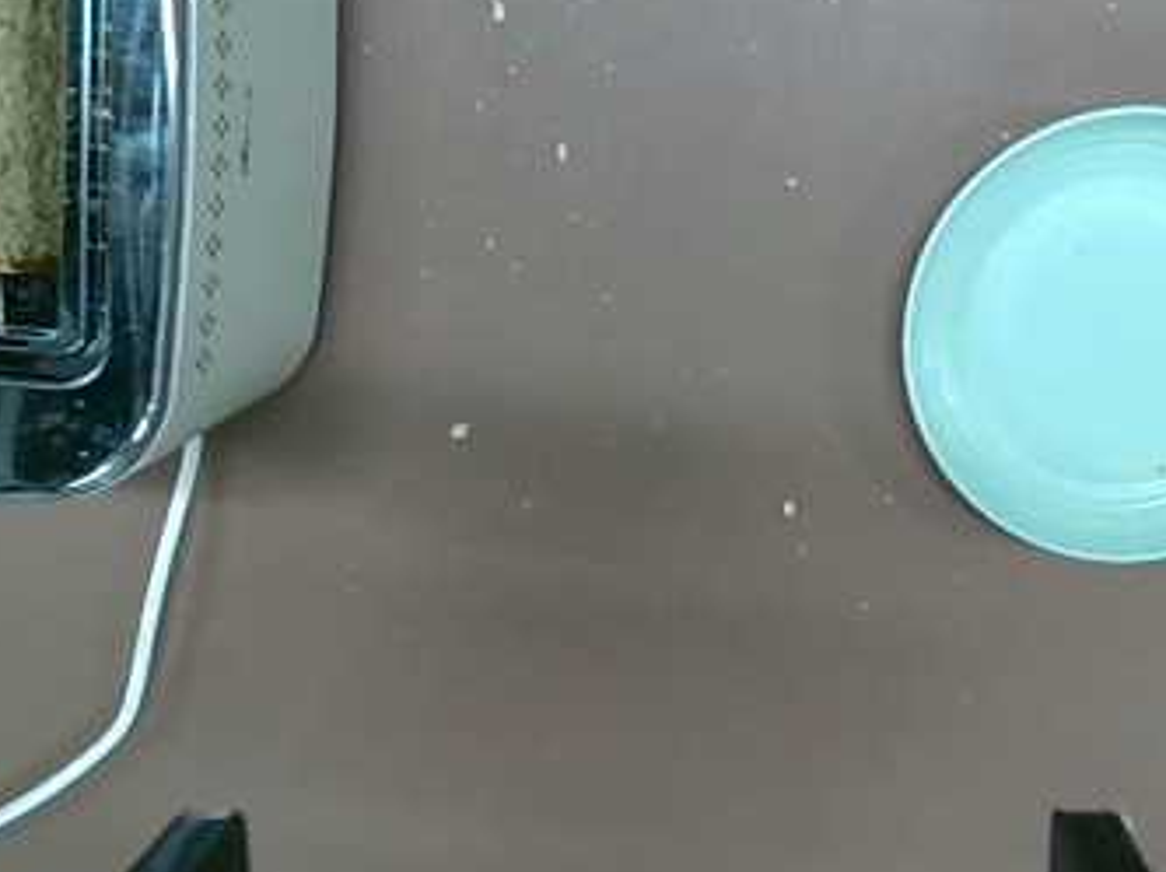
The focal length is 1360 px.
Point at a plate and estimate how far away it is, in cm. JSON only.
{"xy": [1129, 344], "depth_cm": 59.9}
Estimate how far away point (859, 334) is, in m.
0.604
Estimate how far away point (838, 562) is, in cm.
62.0
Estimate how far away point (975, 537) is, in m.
0.619
